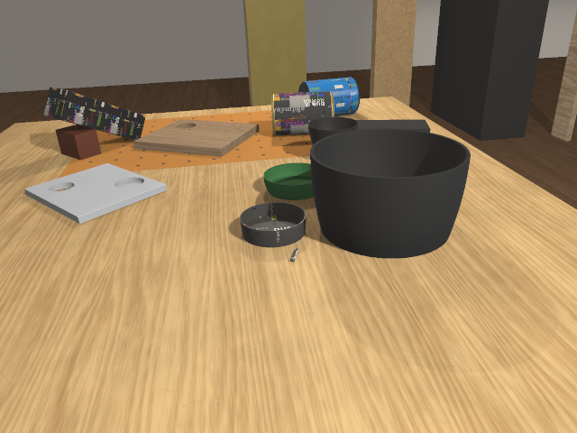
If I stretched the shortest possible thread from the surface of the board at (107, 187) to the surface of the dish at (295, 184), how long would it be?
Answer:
13.7 cm.
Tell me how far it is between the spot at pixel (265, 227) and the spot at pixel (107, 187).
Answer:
25.7 cm.
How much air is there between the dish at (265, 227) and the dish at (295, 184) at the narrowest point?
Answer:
4.7 cm.
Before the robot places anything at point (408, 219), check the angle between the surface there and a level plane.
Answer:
84 deg.
